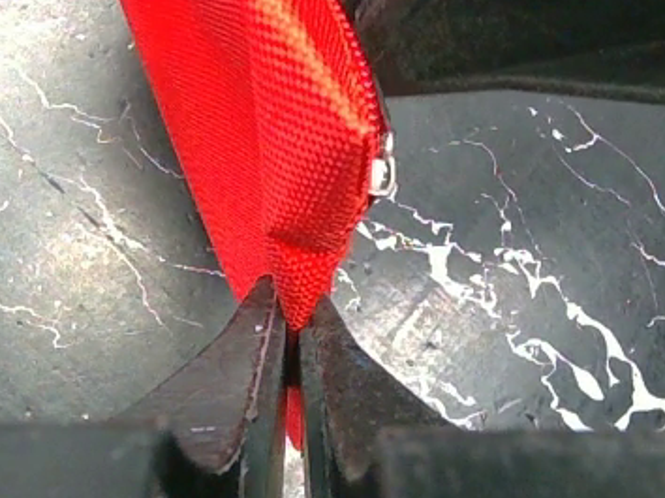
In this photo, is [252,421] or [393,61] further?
[393,61]

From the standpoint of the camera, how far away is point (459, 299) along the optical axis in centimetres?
27.3

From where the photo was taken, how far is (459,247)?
27.6 cm

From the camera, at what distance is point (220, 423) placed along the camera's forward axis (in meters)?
0.080

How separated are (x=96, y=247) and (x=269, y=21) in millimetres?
168

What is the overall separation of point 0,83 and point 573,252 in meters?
0.219

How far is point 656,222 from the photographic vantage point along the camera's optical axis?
0.976ft

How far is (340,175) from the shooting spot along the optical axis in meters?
0.098

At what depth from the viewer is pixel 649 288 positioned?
293 mm

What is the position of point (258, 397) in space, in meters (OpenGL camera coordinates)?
(-0.009, -0.018, -0.090)

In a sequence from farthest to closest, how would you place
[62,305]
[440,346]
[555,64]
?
1. [440,346]
2. [62,305]
3. [555,64]

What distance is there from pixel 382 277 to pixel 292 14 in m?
0.179

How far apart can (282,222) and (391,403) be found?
3.4 centimetres

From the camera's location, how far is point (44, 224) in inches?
9.54

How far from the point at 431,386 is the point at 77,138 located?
0.151 m

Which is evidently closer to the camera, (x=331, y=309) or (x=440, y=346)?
(x=331, y=309)

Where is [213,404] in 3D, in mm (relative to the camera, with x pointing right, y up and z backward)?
(-14, -18, -86)

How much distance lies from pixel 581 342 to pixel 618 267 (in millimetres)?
34

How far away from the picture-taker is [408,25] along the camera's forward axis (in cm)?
11.4

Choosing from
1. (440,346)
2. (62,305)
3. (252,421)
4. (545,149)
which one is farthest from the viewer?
(545,149)

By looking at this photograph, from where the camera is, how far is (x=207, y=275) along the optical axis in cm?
25.3

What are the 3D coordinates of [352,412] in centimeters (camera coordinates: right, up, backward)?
(0.2, -1.8, -8.4)
